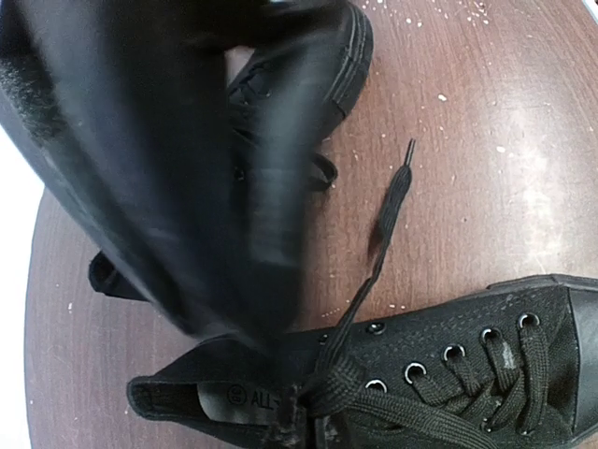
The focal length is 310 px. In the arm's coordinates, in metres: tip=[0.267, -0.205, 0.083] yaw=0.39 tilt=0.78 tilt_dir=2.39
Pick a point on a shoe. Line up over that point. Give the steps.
Shoe: at (491, 369)
Where the gripper would land: (363, 365)
Error right in the picture ≈ 0.061 m
Error up in the picture ≈ 0.004 m
Picture right, in the arm's axes = (cos(yaw), sin(yaw)) = (cos(0.39), sin(0.39)) = (0.925, 0.380)
Picture up, in the arm's axes = (-sin(yaw), cos(yaw)) = (-0.380, 0.925)
Move = error right * picture right + error up * picture up = 0.061 * (0.925, 0.380) + 0.004 * (-0.380, 0.925) = (0.055, 0.027) m
Target = tip + move = (0.267, -0.205) + (0.055, 0.027) = (0.322, -0.178) m
Distance to move = sqrt(0.055^2 + 0.027^2) = 0.061 m
Lined up to begin with (within 0.02 m)? 0.061 >= 0.02, so no
